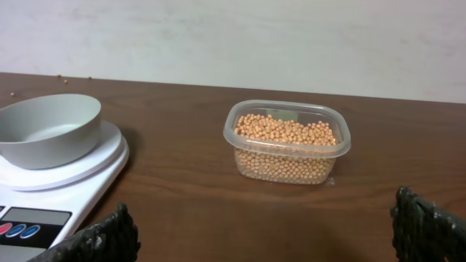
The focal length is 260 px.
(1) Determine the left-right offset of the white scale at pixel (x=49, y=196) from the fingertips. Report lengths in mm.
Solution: Maybe 226 mm to the left.
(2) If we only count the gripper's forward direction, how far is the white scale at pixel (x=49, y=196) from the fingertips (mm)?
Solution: Still 154 mm.
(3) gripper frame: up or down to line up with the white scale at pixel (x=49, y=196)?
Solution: Go down.
